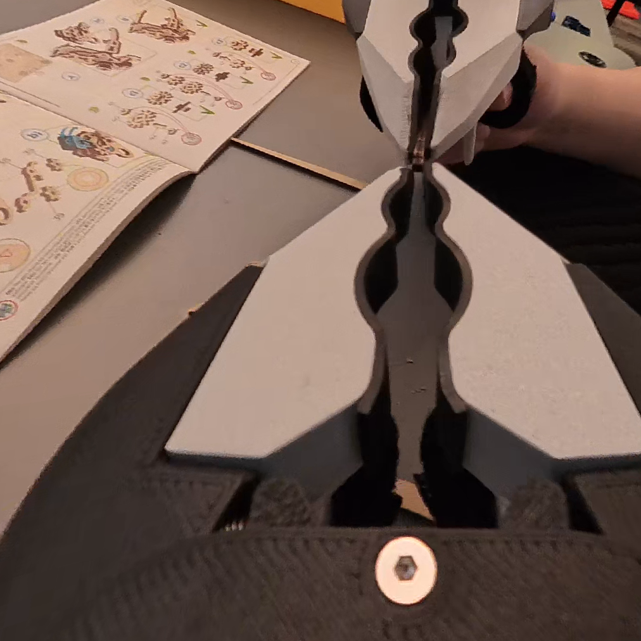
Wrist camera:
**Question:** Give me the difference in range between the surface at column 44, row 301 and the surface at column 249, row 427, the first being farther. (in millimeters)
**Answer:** about 139mm

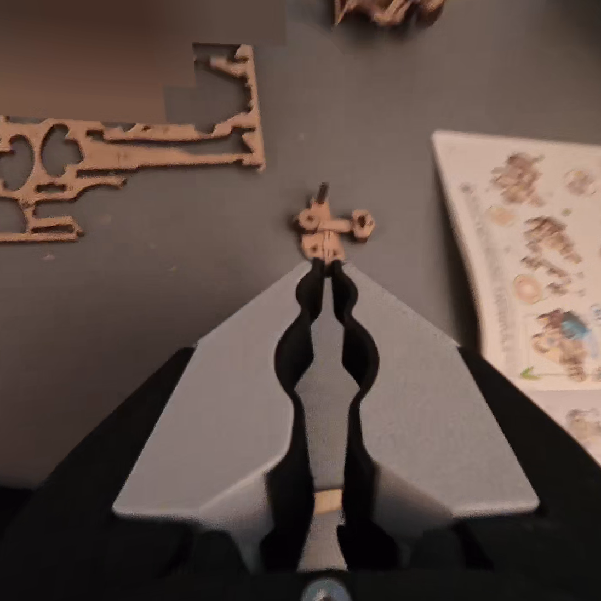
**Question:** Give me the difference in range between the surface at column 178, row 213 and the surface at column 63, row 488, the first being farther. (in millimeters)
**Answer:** about 142mm

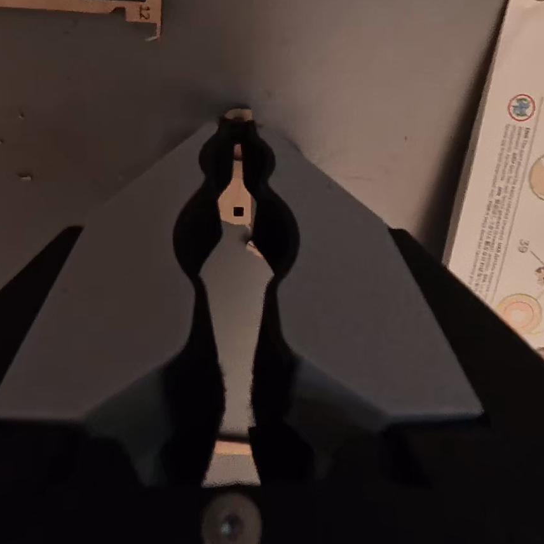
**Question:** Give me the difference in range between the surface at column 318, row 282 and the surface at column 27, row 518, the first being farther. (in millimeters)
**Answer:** about 31mm

